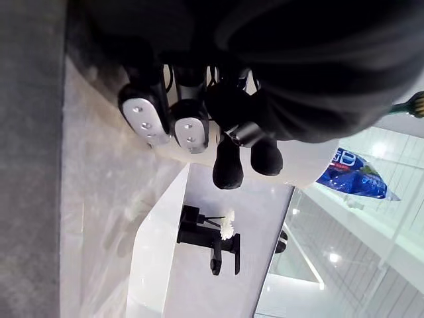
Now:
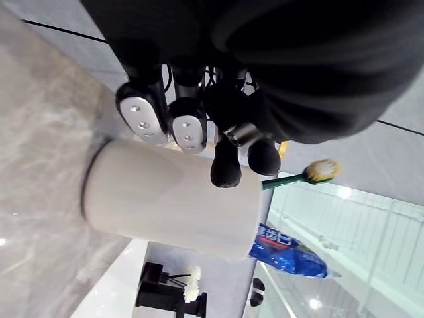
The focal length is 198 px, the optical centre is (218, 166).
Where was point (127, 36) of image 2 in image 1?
on the gripper
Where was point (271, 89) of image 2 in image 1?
on the gripper
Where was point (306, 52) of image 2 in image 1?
on the gripper
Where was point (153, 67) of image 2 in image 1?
on the gripper
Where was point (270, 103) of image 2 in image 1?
on the gripper
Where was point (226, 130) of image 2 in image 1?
on the gripper
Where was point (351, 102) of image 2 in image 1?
on the gripper
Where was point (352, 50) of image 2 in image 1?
on the gripper
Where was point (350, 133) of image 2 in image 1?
on the gripper
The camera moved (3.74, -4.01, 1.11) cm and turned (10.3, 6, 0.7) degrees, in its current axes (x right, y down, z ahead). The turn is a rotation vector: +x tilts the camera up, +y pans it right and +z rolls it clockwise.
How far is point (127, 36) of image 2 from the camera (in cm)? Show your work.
Match in image 1: it moves with the camera, so can't triangulate
Estimated depth ≈ 6.2 cm
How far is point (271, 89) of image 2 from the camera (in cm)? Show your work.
Match in image 1: it moves with the camera, so can't triangulate
Estimated depth ≈ 6.0 cm
